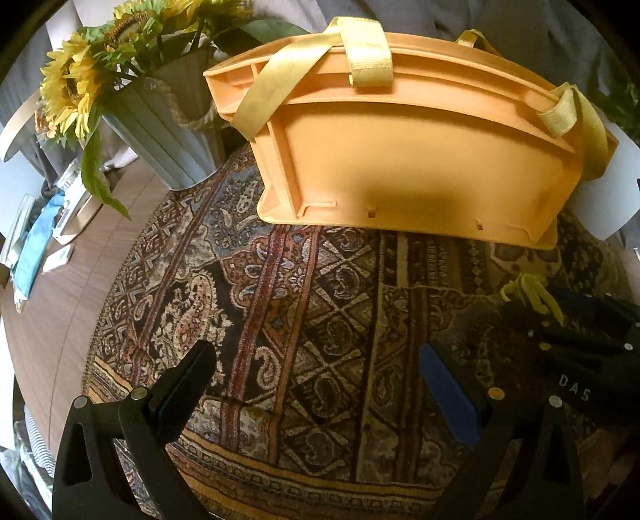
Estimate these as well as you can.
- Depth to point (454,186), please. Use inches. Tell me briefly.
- Somewhere near 5.9 inches.
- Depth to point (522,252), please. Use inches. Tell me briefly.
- Somewhere near 6.7 inches.
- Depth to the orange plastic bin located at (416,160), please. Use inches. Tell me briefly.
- Somewhere near 5.5 inches.
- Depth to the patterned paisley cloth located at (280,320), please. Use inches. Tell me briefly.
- Somewhere near 6.7 inches.
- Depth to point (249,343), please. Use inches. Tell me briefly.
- Somewhere near 6.4 inches.
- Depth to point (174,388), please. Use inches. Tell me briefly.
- Somewhere near 2.7 inches.
